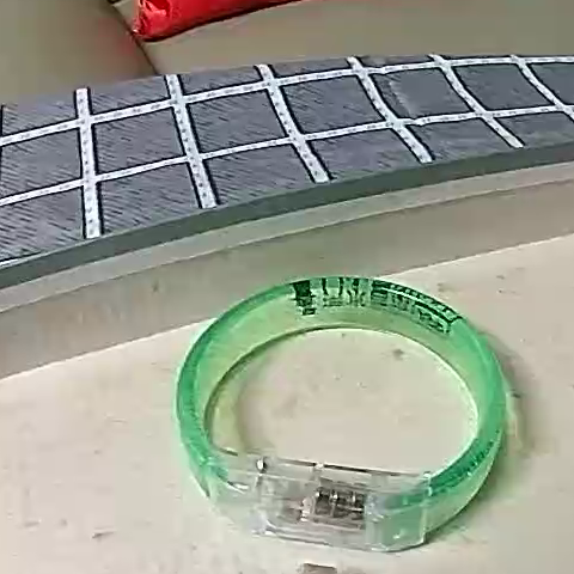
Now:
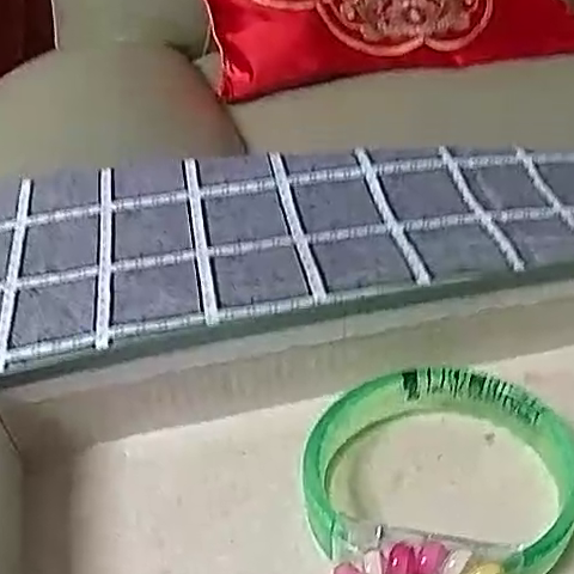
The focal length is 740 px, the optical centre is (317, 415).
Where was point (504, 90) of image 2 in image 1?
[431, 11]
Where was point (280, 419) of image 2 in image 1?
[160, 346]
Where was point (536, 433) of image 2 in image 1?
[449, 345]
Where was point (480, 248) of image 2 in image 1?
[390, 154]
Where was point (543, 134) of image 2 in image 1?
[464, 42]
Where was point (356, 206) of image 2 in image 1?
[257, 120]
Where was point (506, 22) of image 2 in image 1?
out of view
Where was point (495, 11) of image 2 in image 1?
out of view
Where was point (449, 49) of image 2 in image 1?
out of view
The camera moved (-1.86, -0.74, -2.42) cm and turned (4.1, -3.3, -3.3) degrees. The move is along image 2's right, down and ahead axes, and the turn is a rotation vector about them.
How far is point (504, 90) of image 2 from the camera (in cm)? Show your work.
Match in image 1: (431, 11)
Lens distortion: too large to triangulate
Estimated depth ≈ 60.6 cm
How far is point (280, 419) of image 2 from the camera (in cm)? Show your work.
Match in image 1: (160, 346)
Lens distortion: small
With the camera's turn undone = (160, 346) rotated by (-4.1, 3.3, 3.3) degrees = (207, 392)
Parallax in x = 207 − 280 = -73 px
Pixels from centre = 207 − 317 = -110 px
Depth = (focal length × move right − pixels from centre × move ahead) ÷ parallax = (740 × (-1.86) − (-110) × (-2.42)) ÷ (-73) = (-1376.4 − 266.2) ÷ (-73) = -1642.6 ÷ (-73) = 22.5 cm
